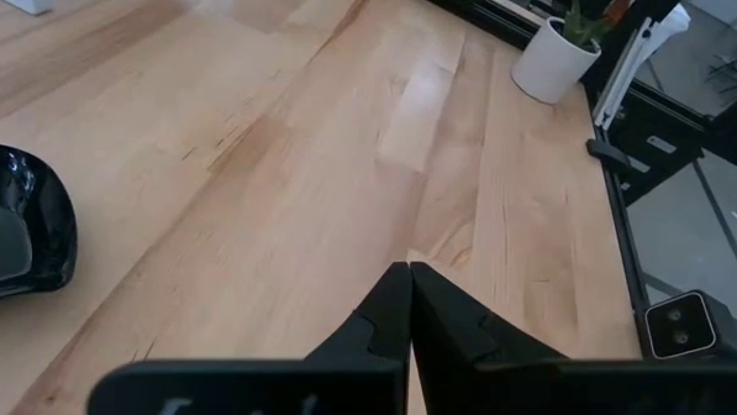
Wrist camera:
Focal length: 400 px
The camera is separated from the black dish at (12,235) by 19.3 centimeters.
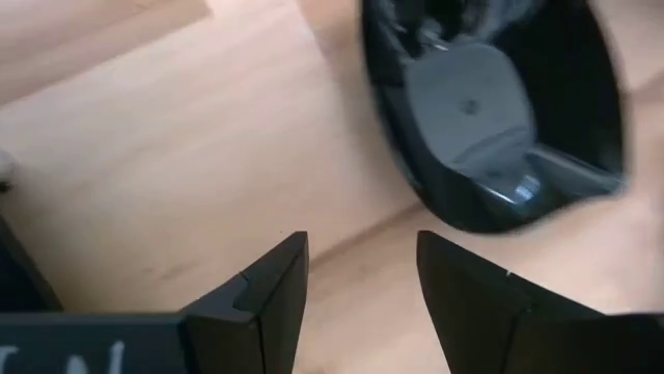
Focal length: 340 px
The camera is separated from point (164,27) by 11.4 centimeters.
